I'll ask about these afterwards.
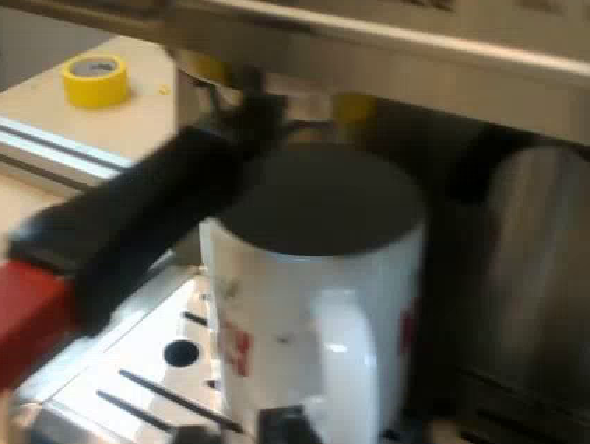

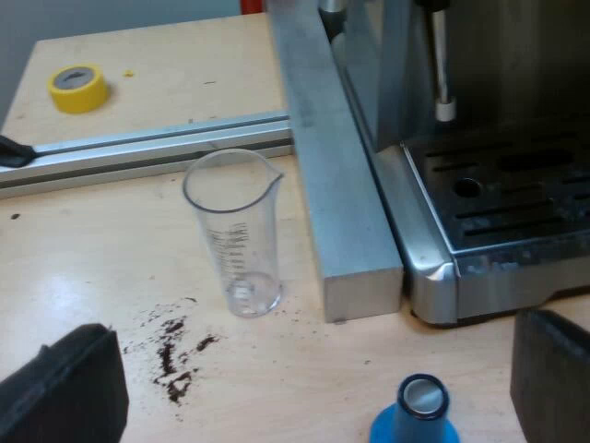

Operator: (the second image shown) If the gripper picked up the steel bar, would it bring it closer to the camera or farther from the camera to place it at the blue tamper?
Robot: closer
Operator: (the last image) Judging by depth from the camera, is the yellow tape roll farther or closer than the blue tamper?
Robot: farther
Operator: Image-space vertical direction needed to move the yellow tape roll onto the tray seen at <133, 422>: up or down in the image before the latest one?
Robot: down
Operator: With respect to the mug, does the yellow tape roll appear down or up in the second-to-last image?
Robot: up
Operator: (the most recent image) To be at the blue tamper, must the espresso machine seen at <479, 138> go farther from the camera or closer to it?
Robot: closer
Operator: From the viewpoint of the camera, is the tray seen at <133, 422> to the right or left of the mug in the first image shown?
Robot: left
